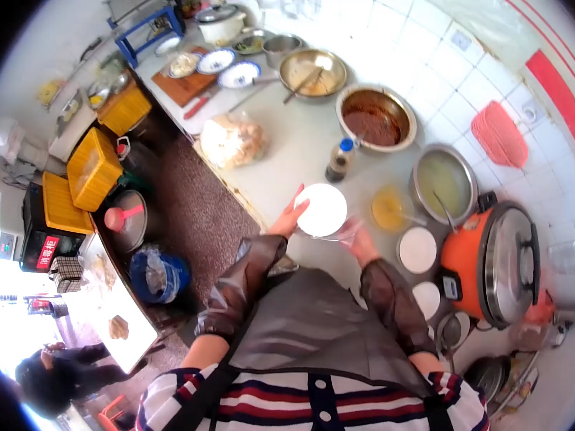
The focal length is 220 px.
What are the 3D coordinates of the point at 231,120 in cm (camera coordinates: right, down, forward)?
(-18.1, -30.1, 64.4)

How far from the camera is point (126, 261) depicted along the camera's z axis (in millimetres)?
1066

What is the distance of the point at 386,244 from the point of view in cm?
59.2

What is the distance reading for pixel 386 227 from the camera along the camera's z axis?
599 millimetres

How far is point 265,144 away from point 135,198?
39.85 inches

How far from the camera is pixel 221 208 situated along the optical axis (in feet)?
4.830

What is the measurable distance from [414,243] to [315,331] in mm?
466

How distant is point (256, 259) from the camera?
1.334 ft

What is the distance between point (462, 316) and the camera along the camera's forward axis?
538 mm

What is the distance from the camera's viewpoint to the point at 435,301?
54.8 centimetres

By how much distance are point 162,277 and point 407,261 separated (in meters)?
1.279

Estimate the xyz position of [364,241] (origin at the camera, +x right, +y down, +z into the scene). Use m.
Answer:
(0.183, 0.062, 0.502)

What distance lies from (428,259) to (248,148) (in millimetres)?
640

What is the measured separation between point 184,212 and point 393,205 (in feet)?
4.410

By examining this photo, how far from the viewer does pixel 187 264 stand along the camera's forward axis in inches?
54.48

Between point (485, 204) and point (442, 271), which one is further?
point (442, 271)

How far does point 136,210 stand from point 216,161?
85.3 cm

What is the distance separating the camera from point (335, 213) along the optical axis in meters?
0.467

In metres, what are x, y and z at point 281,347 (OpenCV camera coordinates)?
(-0.009, 0.155, 0.226)

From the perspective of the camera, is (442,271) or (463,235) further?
(442,271)
